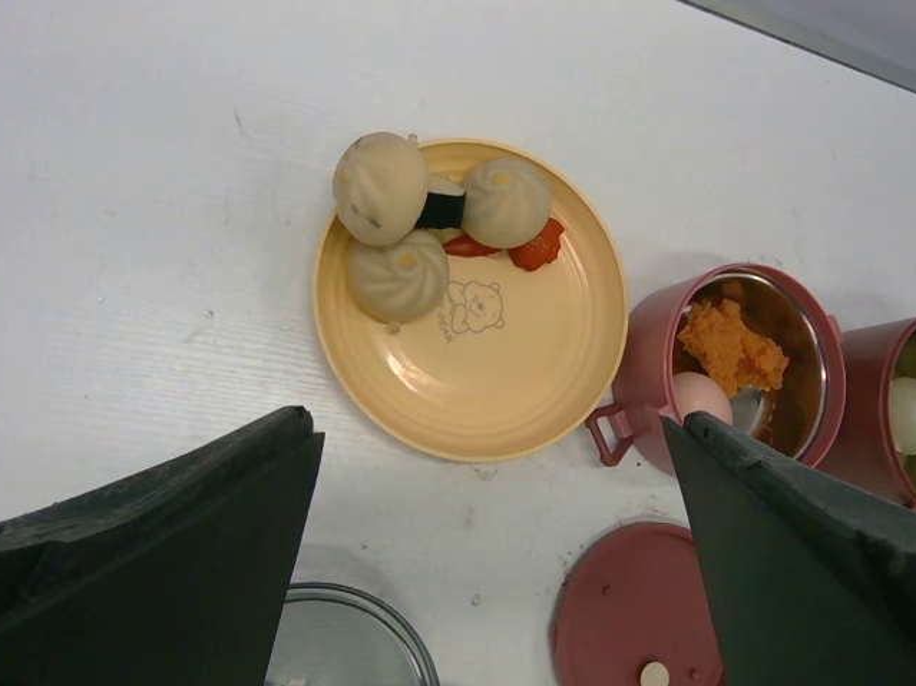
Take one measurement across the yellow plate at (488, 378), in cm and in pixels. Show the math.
Actual span ≈ 19.8 cm
Edges: (355, 403), (593, 211)
Apparent span = √((593 − 355)² + (403 − 211)²) = 306 px
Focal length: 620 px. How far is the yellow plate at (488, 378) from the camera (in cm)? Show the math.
Depth = focal length × actual span / apparent span = 620 × 19.8 / 306 = 40.1 cm
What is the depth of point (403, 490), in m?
0.372
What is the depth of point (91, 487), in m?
0.315
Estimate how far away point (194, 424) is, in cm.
33.6
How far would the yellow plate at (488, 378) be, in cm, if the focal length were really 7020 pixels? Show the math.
Depth = focal length × actual span / apparent span = 7020 × 19.8 / 306 = 454.2 cm
